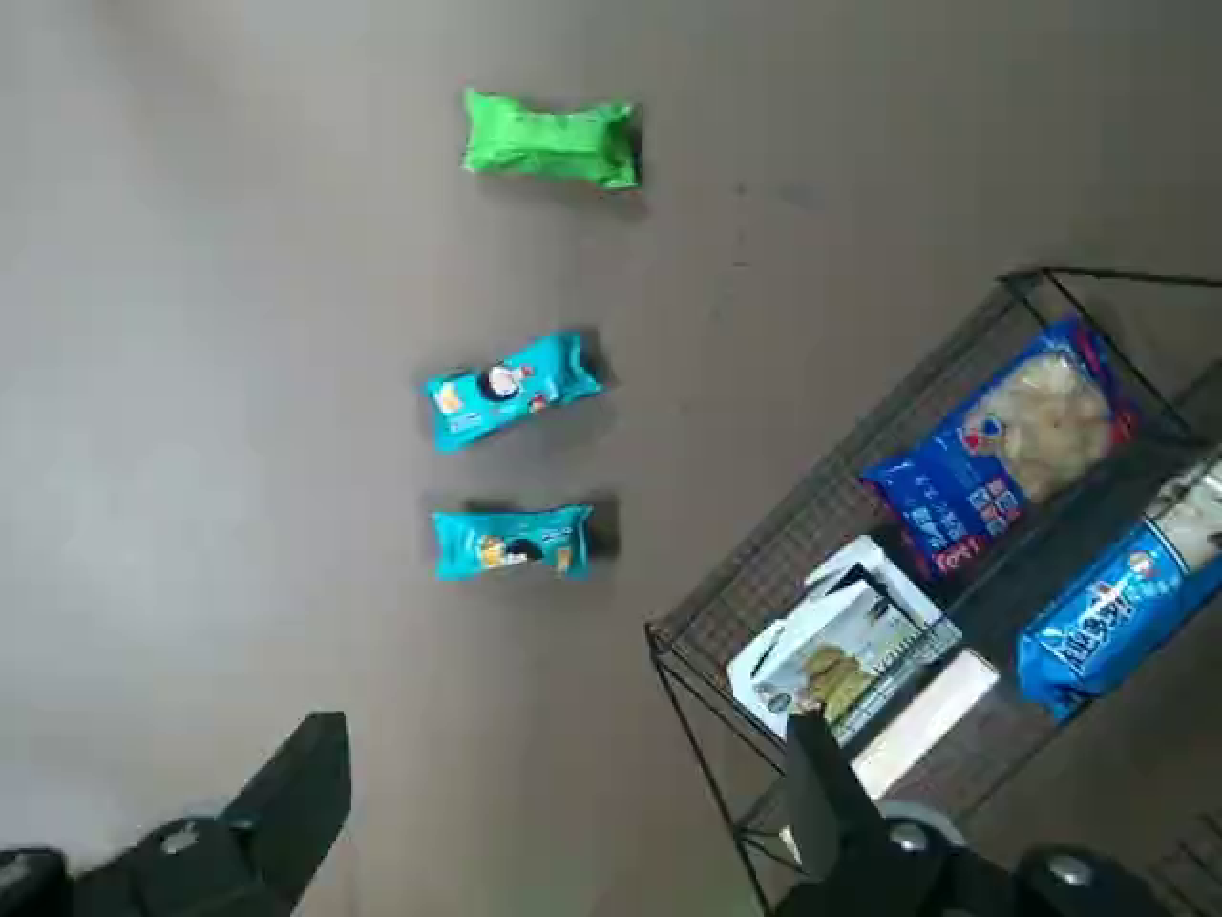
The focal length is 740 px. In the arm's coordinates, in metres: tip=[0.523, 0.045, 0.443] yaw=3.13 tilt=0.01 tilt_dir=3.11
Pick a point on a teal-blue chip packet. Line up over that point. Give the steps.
Teal-blue chip packet: at (478, 543)
Spot straight below the gripper: (600, 466)
Gap right in the picture: about -0.091 m
Gap up in the picture: about -0.052 m
Picture right, in the arm's axes = (cos(yaw), sin(yaw)) = (cos(3.13), sin(3.13)) = (-1.000, 0.012)
Picture up, in the arm's axes = (-sin(yaw), cos(yaw)) = (-0.012, -1.000)
Move = gap right * picture right + gap up * picture up = -0.091 * (-1.000, 0.012) + (-0.052) * (-0.012, -1.000) = (0.092, 0.051) m
New position = tip + move = (0.523, 0.045) + (0.092, 0.051) = (0.615, 0.096) m
Distance to move = sqrt(0.092^2 + 0.051^2) = 0.105 m
Already lined up (within 0.02 m)? 0.105 >= 0.02, so no
